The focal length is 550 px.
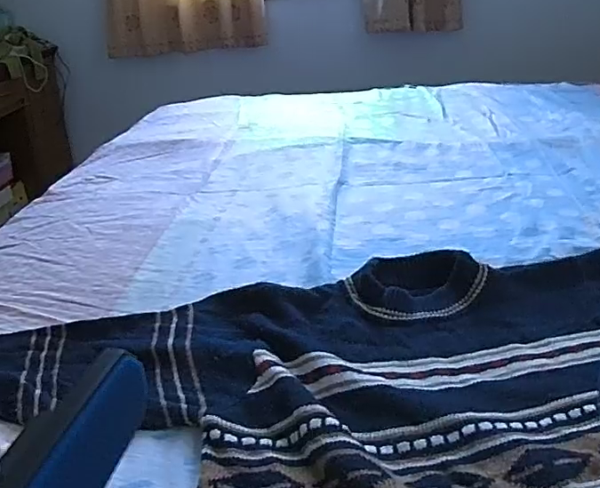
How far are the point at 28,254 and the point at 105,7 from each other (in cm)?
191.7

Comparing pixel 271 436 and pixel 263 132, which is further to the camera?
pixel 263 132

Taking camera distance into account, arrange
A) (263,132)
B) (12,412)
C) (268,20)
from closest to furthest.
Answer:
(12,412) → (263,132) → (268,20)

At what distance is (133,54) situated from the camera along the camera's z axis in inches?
87.58

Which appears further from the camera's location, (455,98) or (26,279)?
(455,98)

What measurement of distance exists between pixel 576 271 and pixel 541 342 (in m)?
0.12

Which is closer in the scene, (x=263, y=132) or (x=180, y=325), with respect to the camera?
(x=180, y=325)

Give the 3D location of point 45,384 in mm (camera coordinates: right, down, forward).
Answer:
(-232, 129, 440)

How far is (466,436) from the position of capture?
35.0 centimetres

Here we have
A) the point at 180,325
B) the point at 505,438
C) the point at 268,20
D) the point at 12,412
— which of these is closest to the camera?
the point at 505,438

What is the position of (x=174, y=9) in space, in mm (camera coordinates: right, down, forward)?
(-564, -988, 2119)

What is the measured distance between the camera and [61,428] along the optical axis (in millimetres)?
87

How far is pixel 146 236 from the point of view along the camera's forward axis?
2.348 ft

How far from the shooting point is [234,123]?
1.21m

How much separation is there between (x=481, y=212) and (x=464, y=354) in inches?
11.77

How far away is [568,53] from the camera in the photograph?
200.4cm

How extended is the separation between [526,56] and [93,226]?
76.81 inches

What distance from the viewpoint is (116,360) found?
10.9 cm

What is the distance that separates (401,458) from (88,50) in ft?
8.02

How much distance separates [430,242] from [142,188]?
1.655 ft

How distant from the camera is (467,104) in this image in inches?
48.00

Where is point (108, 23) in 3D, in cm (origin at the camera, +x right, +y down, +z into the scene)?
(-88.9, -96.2, 218.0)

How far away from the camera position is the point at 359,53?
2.14 m
